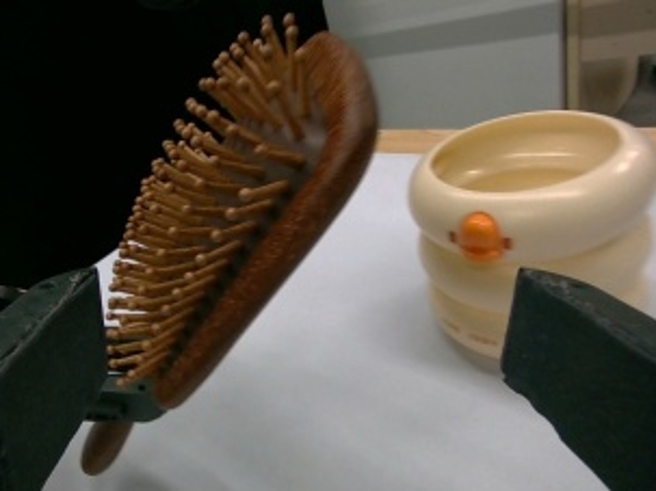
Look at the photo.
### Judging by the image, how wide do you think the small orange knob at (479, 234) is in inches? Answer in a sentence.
That'd be about 0.8 inches.

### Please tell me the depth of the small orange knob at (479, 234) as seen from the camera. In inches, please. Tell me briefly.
About 7.7 inches from the camera.

